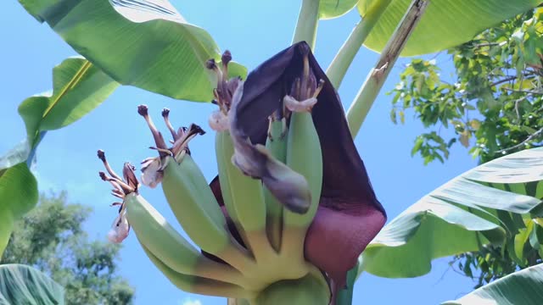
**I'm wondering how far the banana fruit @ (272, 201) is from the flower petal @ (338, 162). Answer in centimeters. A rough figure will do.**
Approximately 6 cm

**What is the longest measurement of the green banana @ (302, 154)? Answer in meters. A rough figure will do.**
Approximately 0.14 m

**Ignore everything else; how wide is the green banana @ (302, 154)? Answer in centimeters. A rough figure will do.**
Approximately 2 cm

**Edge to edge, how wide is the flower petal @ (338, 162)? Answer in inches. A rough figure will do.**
Approximately 4 in

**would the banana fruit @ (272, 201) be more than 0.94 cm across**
Yes

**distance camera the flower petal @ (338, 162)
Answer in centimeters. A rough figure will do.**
Approximately 70 cm

